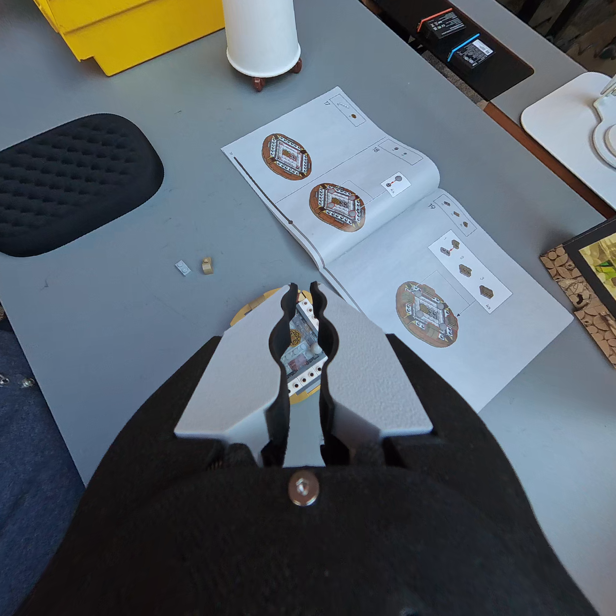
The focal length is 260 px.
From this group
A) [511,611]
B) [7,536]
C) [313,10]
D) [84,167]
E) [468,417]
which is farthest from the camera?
[313,10]

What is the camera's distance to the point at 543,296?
0.269 metres

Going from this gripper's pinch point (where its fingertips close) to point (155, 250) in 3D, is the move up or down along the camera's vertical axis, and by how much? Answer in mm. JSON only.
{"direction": "up", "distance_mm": 47}

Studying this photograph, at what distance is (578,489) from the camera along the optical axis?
0.222 meters

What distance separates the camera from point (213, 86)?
33.2cm

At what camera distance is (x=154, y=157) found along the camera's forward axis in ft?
0.931

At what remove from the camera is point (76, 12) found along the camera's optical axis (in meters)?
0.268

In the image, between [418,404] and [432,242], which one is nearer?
[418,404]

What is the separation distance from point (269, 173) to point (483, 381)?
31.2 centimetres

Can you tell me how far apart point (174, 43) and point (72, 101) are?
14.9 cm

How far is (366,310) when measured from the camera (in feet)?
0.848

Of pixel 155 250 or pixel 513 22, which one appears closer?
pixel 155 250

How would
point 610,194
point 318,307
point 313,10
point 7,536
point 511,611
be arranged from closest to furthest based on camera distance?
point 511,611 < point 318,307 < point 7,536 < point 610,194 < point 313,10

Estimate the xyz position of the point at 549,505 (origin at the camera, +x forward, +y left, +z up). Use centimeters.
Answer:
(21.9, -20.4, -16.7)

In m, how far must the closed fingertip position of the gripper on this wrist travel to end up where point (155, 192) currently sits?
0.244

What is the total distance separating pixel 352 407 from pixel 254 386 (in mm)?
29

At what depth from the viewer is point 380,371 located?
8.1 cm

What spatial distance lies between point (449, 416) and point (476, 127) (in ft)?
1.329

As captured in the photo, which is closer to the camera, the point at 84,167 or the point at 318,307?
the point at 318,307

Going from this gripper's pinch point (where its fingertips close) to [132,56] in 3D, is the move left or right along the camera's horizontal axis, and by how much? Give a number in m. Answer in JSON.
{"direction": "left", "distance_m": 0.218}

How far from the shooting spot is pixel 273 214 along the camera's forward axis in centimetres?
28.6

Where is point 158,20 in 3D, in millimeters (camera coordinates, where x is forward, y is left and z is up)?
(311, 180, 347)

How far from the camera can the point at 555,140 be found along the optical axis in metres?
0.321

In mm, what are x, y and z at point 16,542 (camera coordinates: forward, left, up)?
(191, 216, -174)

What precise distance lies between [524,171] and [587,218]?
0.087m

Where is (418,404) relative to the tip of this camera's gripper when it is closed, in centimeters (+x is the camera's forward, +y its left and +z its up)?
(-8.3, -3.2, -4.0)

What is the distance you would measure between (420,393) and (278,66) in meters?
0.402
